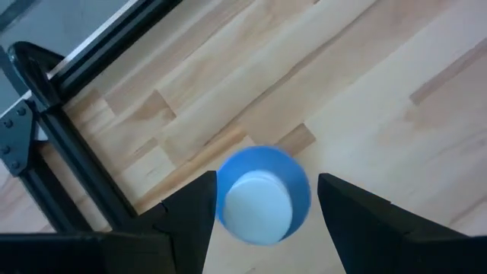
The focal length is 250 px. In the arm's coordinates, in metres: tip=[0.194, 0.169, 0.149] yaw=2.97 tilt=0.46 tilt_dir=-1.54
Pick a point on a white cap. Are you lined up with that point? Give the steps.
White cap: at (262, 199)
Going straight down, the gripper lands at: (268, 182)
Error right in the picture ≈ -0.002 m
Error up in the picture ≈ -0.005 m
Picture right, in the arm's axes = (cos(yaw), sin(yaw)) = (cos(2.97), sin(2.97)) = (-0.985, 0.171)
Picture up, in the arm's axes = (-sin(yaw), cos(yaw)) = (-0.171, -0.985)
Move = error right × picture right + error up × picture up = -0.002 × (-0.985, 0.171) + (-0.005) × (-0.171, -0.985) = (0.003, 0.005) m
Goal = tip + move = (0.194, 0.169) + (0.003, 0.005) = (0.197, 0.174) m
Length of the move = √(0.003² + 0.005²) = 0.006 m
Lined up (within 0.02 m)? 0.006 < 0.02, so yes
